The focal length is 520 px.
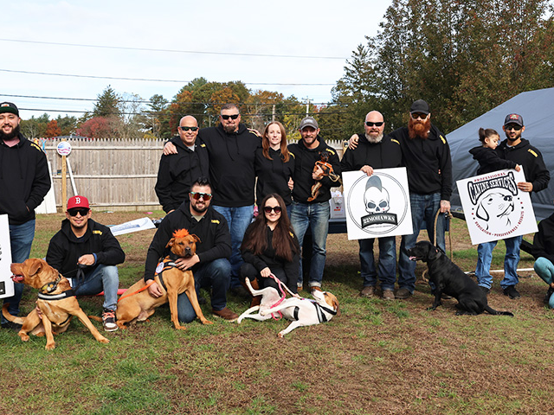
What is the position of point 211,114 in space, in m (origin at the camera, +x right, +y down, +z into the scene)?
(-7.49, -10.63, 58.71)

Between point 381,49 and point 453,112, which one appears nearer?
point 453,112

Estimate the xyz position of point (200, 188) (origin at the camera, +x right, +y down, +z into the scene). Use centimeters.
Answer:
(-76, -19, 507)

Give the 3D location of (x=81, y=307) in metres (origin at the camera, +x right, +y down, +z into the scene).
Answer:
(-2.15, 1.10, 5.60)

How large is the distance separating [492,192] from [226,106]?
11.3 feet

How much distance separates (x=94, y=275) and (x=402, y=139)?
3.87 m

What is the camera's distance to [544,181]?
20.8ft

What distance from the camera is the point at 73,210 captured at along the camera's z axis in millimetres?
4728

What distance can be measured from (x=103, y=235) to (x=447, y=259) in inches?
143

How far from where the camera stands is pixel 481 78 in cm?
2164

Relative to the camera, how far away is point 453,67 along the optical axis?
2391cm

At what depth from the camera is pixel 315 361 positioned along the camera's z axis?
4.20 m

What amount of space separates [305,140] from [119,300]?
8.86 feet

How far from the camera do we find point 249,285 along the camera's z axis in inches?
215

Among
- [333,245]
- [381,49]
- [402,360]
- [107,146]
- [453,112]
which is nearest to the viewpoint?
[402,360]

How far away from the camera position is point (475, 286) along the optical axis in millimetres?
5606

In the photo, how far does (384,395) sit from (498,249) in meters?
6.98

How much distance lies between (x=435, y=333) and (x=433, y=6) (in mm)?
23818

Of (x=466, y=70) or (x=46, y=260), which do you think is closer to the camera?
(x=46, y=260)

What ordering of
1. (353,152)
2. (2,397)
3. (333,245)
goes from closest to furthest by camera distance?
(2,397)
(353,152)
(333,245)

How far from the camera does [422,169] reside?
6.13m

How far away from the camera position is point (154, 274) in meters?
4.94

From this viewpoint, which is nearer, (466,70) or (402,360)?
(402,360)
